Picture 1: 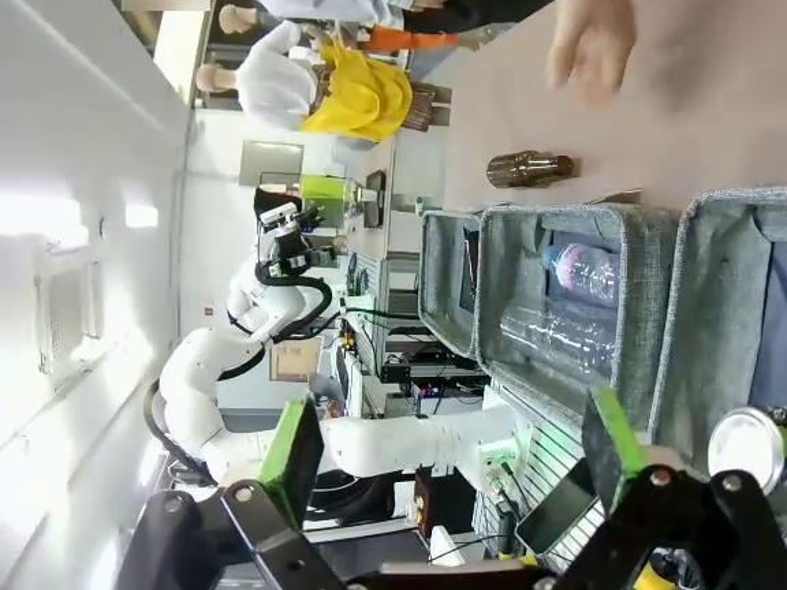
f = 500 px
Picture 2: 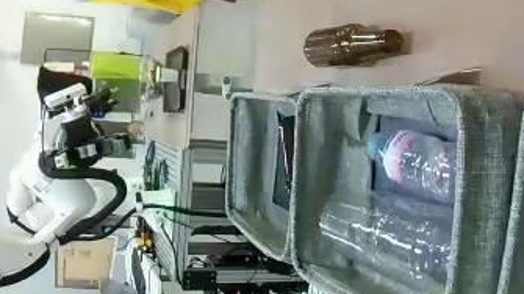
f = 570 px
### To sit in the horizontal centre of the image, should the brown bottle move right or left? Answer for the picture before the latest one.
left

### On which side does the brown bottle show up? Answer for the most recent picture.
right

